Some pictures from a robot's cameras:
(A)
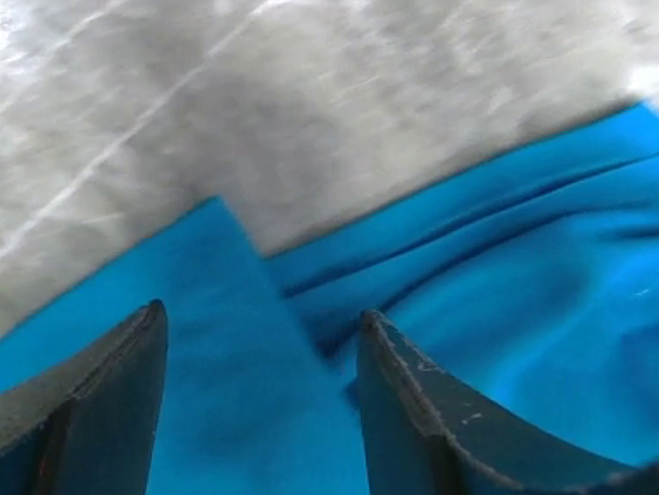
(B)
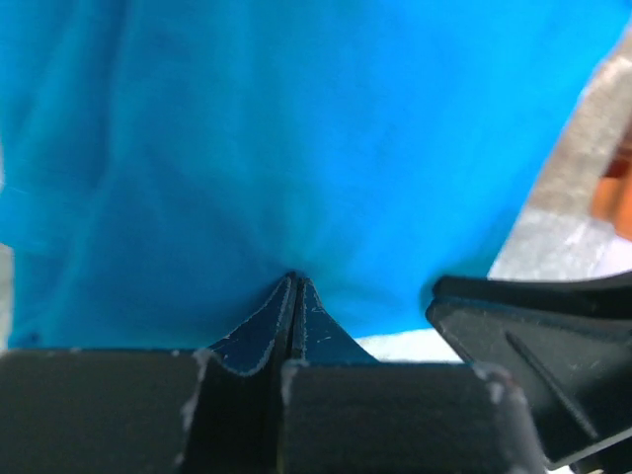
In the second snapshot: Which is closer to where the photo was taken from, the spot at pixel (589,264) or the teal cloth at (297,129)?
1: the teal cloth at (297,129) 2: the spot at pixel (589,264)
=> 1
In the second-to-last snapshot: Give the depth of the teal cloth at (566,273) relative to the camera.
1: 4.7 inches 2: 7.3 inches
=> 2
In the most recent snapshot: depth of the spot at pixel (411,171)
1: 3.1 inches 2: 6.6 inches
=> 2
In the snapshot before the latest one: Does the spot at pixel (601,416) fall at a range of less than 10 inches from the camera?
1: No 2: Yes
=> 2
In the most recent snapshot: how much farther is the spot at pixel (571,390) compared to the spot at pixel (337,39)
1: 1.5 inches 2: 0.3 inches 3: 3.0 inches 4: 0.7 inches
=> 1
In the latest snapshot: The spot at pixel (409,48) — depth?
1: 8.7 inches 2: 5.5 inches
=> 2
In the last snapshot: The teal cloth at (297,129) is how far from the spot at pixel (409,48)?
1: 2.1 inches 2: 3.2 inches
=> 1
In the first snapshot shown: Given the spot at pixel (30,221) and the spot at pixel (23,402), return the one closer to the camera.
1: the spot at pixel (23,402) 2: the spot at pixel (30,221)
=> 1
